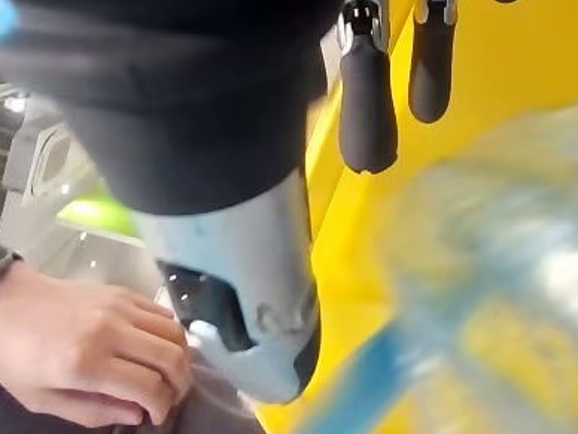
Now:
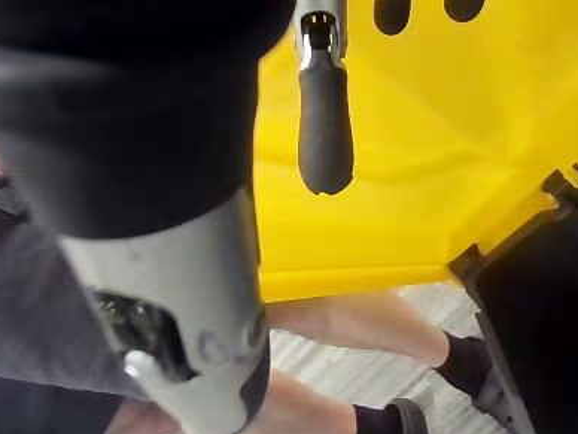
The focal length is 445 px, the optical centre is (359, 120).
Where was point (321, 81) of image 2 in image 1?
moved
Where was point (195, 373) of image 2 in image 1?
on the gripper
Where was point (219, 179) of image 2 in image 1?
on the gripper
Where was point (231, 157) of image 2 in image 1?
on the gripper
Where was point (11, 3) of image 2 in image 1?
on the gripper
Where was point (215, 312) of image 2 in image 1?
on the gripper
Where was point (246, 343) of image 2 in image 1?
on the gripper
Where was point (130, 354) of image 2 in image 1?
on the gripper
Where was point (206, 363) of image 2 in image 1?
on the gripper
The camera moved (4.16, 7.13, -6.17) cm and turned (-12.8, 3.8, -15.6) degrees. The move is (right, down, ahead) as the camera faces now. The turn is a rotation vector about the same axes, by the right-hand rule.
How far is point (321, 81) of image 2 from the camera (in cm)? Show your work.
In image 1: it moved, so can't triangulate
Depth by eye ~ 12.3 cm
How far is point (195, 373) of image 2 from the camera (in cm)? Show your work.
In image 1: it moves with the camera, so can't triangulate
Depth by eye ~ 7.9 cm
